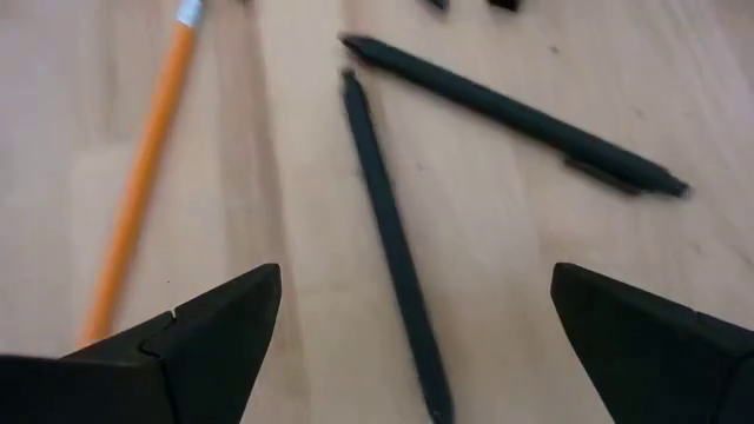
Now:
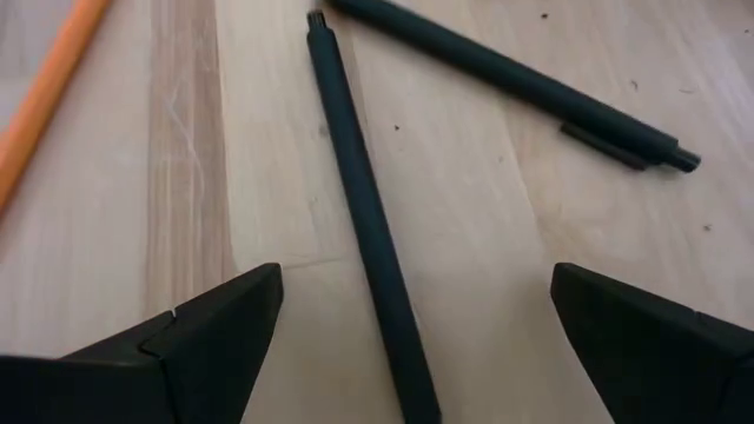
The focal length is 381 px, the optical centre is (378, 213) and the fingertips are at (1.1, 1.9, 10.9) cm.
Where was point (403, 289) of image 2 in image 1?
[421, 297]
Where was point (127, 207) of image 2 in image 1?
[214, 242]
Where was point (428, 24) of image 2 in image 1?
[445, 73]
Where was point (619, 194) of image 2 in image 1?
[616, 218]
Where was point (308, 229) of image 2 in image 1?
[349, 255]
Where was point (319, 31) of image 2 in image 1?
[350, 85]
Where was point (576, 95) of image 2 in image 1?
[578, 132]
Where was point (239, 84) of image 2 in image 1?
[289, 135]
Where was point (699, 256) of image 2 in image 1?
[689, 274]
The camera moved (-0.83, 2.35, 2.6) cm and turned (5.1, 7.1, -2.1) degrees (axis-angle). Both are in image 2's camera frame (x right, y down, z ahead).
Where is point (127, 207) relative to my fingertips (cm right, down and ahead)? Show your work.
Same point in image 1: (214, 242)
Lens distortion: small
Without the rotation = (214, 242) rotated by (-5.1, -7.1, 2.1) degrees = (151, 272)
Disparity in y = 272 - 207 = 65 px
Pixels from centre = 272 - 213 = 59 px
Depth = (focal length * move down - pixels from centre * move ahead) / disparity = (381 * 2.35 - 59 * 2.6) / 65 = (895.35 - 153.4) / 65 = 741.95 / 65 = 11.4 cm
Right of the camera = (x - centre x) * depth / focal length = (127 - 378) * 11.4 / 381 = -7.5 cm
Down from the camera = (y - centre y) * depth / focal length = (207 - 213) * 11.4 / 381 = -0.2 cm
From the fingertips = (right, down, depth) - fingertips = (-7.5, -0.2, 11.4) - (1.1, 1.9, 10.9) = (-8.6, -2.1, 0.5) cm
Between the fingers? no
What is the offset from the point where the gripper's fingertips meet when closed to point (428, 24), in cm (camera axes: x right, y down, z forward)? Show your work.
Same point in image 1: (445, 73)
Lens distortion: small
Without the rotation = (445, 73) rotated by (-5.1, -7.1, 2.1) degrees = (400, 114)
Disparity in y = 114 - 24 = 90 px
Pixels from centre = 114 - 213 = -99 px
Depth = (focal length * move down - pixels from centre * move ahead) / disparity = (381 * 2.35 - (-99) * 2.6) / 90 = (895.35 - (-257.4)) / 90 = 1152.75 / 90 = 12.8 cm
Right of the camera = (x - centre x) * depth / focal length = (428 - 378) * 12.8 / 381 = 1.7 cm
Down from the camera = (y - centre y) * depth / focal length = (24 - 213) * 12.8 / 381 = -6.3 cm
From the fingertips = (right, down, depth) - fingertips = (1.7, -6.3, 12.8) - (1.1, 1.9, 10.9) = (0.6, -8.2, 1.9) cm
Between the fingers? no
